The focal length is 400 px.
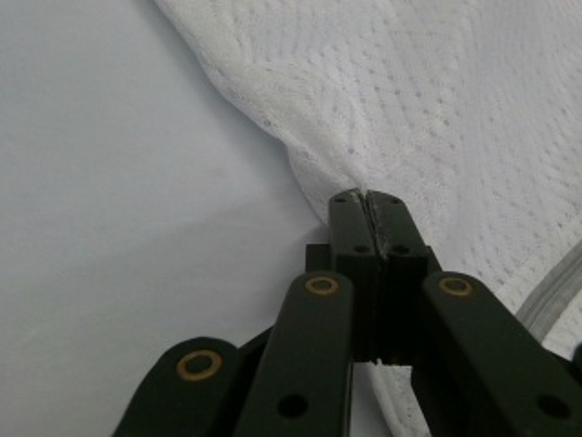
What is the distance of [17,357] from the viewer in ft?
0.312

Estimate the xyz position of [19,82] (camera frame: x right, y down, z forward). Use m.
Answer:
(-0.069, -0.035, 0.106)

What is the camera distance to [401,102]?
14.4 cm

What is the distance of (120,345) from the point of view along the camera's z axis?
101 mm

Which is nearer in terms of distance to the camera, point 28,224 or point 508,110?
point 28,224

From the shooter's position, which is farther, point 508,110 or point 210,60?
point 508,110

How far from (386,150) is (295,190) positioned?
0.040 metres

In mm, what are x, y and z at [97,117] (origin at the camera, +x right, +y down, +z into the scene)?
(-51, -27, 110)

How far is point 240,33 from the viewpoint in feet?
0.390

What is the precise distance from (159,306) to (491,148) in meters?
0.139

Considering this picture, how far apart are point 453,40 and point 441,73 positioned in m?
0.018

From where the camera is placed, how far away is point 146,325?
0.337 feet

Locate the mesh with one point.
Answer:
(482, 110)

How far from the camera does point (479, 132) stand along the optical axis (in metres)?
0.156

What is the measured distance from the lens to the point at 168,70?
12.0 centimetres

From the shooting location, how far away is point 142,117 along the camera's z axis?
11.3 centimetres
